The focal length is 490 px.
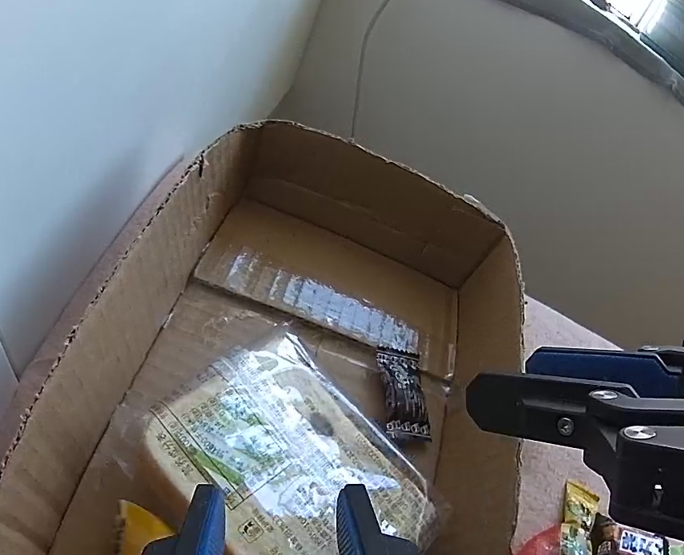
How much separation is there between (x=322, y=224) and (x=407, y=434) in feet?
0.471

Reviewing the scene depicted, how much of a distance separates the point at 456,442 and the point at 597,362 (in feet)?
0.322

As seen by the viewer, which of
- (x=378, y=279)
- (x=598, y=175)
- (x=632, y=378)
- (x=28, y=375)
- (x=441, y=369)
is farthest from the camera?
(x=598, y=175)

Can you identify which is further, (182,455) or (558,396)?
(182,455)

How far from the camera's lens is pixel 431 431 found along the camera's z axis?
24.5 cm

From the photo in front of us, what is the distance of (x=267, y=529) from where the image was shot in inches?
5.58

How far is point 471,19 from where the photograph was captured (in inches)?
22.06

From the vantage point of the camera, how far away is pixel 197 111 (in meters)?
0.334

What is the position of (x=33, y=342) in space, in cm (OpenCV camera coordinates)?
(-14.4, 2.5, 19.7)

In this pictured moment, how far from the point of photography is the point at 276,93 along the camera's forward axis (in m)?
0.610

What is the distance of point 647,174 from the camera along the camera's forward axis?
62.9 centimetres

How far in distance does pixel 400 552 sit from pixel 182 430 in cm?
9.9

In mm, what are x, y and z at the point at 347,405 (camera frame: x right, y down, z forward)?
(3, 52, 196)

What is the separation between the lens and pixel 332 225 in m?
0.313

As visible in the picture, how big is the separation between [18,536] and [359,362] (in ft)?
0.604

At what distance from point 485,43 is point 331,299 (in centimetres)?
48.5

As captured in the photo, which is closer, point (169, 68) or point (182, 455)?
point (182, 455)

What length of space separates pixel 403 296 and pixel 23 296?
21.2cm

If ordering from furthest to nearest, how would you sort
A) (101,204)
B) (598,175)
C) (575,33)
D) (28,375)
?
(598,175) → (575,33) → (101,204) → (28,375)

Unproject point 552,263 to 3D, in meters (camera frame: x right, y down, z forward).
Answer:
(0.354, -0.037, 0.777)

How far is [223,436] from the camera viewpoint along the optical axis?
0.158 metres

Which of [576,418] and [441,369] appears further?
[441,369]

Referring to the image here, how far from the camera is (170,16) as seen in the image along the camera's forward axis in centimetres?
22.2
